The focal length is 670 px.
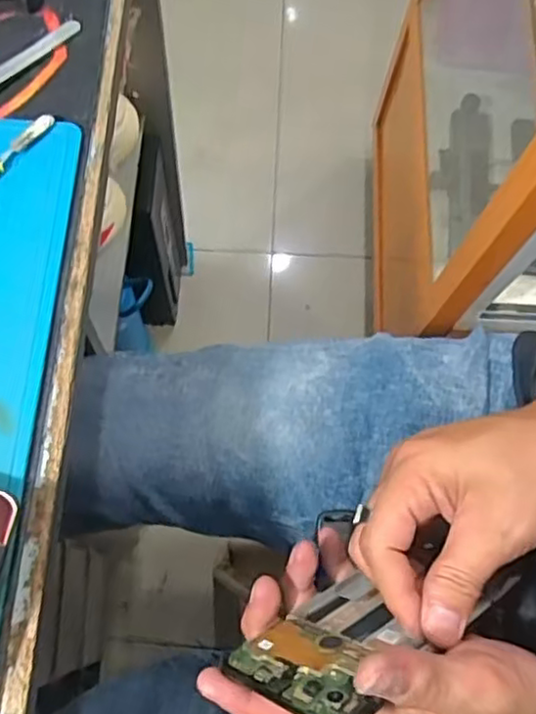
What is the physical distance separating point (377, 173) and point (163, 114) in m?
0.422

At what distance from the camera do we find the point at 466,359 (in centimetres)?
43.8

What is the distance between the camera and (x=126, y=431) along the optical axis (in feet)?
1.442

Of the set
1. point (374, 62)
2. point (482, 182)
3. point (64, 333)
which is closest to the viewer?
point (64, 333)

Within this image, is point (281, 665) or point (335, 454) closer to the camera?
point (281, 665)

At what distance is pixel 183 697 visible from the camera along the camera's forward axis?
1.471ft

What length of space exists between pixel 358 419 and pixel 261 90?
0.912 m

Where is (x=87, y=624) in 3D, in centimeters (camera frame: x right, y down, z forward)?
(-24.2, 35.7, 87.4)

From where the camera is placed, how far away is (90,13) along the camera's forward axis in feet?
1.109

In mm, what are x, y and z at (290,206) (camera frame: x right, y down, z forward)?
(33, -243, 1103)

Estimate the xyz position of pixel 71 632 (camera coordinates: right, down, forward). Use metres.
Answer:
(-0.260, 0.364, 0.863)

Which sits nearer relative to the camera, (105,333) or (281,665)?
(281,665)

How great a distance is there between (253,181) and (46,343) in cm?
97.2

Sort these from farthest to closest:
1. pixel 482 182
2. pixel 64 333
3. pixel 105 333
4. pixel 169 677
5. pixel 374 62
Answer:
pixel 374 62, pixel 482 182, pixel 105 333, pixel 169 677, pixel 64 333

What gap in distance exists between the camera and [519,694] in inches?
10.85

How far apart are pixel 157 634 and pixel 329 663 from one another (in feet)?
2.234

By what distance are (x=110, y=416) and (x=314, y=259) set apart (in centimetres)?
70.4

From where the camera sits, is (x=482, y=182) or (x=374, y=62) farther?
(x=374, y=62)

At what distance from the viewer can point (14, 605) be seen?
25.3 centimetres

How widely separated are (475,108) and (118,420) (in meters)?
0.561

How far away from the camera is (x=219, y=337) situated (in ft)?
3.357

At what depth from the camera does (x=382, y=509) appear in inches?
12.19

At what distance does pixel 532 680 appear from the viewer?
0.284 metres
